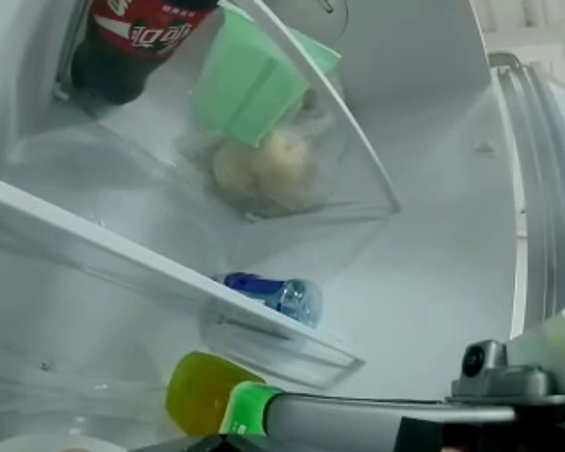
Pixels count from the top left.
Prompt: Tell me which of the surface at <295, 159> and the surface at <198, 388> is more distant from the lens.
Response: surface at <295, 159>

Prompt: In the actual world, the surface at <359, 216> is how far from the surface at <2, 266> (centimeters)?
Response: 46.6

Prompt: Need the closer of the surface at <326, 337> and the surface at <359, 216> to the camera.
Response: surface at <326, 337>

Prompt: Tell me the distance from the viewpoint to the surface at <2, 266>. (in centimeters)
Response: 21.1

Prompt: The surface at <66, 376> is how far from the camera (centimeters)?
Response: 24.0

Prompt: Estimate the distance that separates the surface at <198, 388> and the surface at <397, 200>. (in centimeters)
Response: 34.1

Prompt: What's the straight distance from the surface at <66, 376> over to the surface at <295, 159> (centimeters)?
Response: 42.2

Prompt: If I'm looking through this camera, how far away is the surface at <397, 200> (centimeters)?
Response: 33.9

